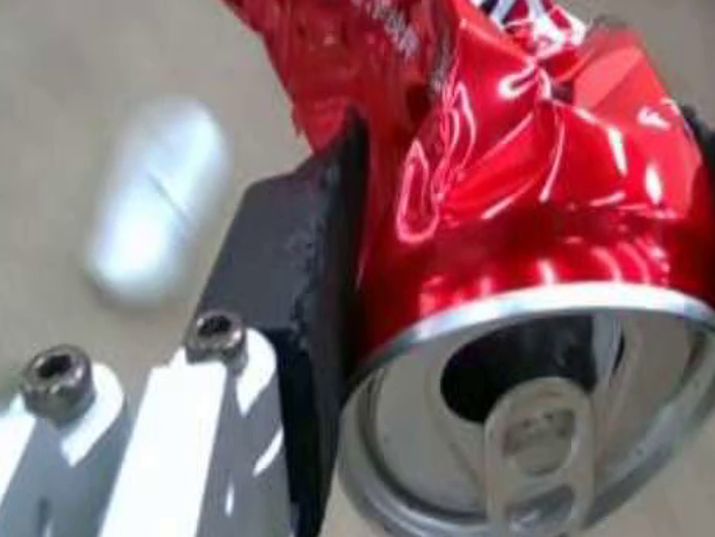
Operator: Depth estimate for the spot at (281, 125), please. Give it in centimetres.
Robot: around 100.8 centimetres
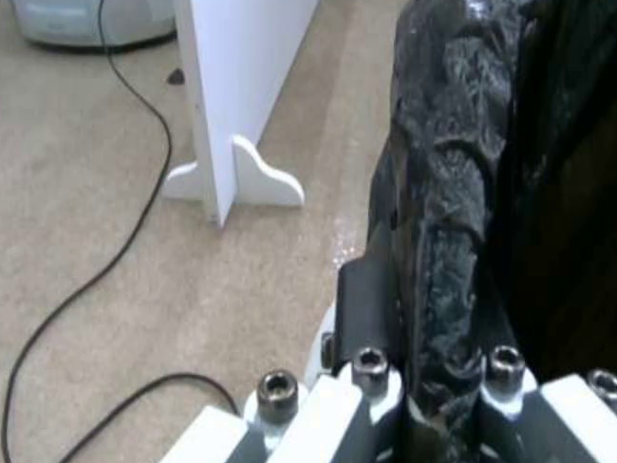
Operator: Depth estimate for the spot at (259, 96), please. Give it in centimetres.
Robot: around 109.4 centimetres
